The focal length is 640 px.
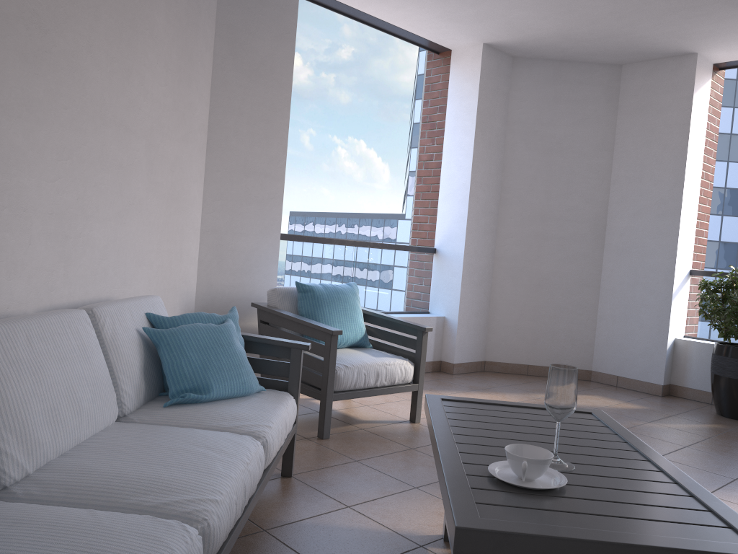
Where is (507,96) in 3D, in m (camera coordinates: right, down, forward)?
(1.26, -1.65, 5.83)

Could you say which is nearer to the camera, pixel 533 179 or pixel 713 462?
pixel 713 462

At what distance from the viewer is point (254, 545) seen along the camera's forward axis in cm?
218

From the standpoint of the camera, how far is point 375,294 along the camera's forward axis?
5400mm

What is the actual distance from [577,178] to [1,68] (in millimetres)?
4997

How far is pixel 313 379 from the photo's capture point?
3.50 meters

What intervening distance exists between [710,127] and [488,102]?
1.98 metres

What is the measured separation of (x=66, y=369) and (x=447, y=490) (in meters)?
1.14

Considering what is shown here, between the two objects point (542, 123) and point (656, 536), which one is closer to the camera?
point (656, 536)

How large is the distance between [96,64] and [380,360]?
2152 mm

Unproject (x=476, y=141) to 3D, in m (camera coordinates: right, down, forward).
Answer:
(0.94, -1.19, 5.59)

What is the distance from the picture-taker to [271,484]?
2.74 meters

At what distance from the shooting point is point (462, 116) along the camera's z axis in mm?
5668

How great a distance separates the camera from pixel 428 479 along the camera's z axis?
9.72ft

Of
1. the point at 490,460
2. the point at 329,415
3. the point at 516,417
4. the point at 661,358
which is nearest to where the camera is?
the point at 490,460

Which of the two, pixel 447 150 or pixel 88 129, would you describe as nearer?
pixel 88 129

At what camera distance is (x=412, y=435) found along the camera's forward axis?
3.66 meters

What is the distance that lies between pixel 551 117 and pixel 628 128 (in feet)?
2.22

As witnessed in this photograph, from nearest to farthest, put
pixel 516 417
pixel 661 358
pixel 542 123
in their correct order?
pixel 516 417, pixel 661 358, pixel 542 123

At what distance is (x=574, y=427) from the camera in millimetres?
2272

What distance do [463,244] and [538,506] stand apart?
4221 millimetres

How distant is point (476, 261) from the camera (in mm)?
5737

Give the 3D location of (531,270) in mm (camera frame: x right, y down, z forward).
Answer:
(1502, -57, 5906)
